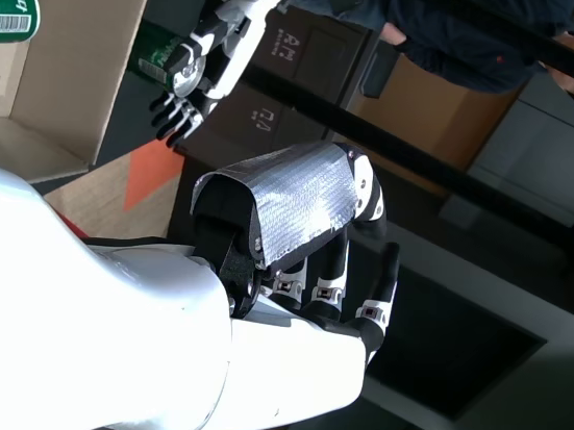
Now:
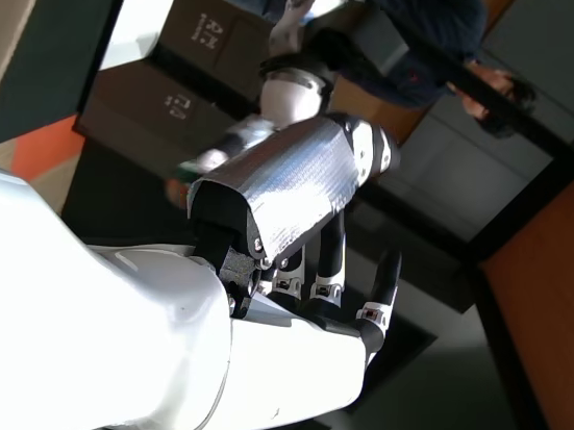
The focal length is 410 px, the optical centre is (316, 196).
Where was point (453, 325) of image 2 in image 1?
[565, 327]
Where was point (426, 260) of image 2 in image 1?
[528, 257]
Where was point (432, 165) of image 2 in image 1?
[527, 153]
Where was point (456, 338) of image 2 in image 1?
[570, 342]
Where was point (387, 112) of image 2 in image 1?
[473, 101]
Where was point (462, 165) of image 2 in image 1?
[561, 150]
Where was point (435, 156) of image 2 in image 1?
[530, 144]
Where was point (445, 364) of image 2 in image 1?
[558, 370]
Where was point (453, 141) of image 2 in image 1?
[549, 125]
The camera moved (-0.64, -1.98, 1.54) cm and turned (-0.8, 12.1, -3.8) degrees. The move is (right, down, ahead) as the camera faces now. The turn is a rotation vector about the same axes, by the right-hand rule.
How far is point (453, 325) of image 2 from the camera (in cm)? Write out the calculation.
In image 1: (565, 327)
Lens distortion: small
Without the rotation = (565, 327) rotated by (0.8, -12.1, 3.8) degrees = (450, 321)
Shift in y = 321 - 325 = -4 px, too small to triangulate
Depth ≈ 241.0 cm
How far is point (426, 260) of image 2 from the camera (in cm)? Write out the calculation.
In image 1: (528, 257)
Lens distortion: small
Without the rotation = (528, 257) rotated by (0.8, -12.1, 3.8) degrees = (424, 257)
Shift in y = 257 - 260 = -3 px, too small to triangulate
Depth ≈ 255.7 cm
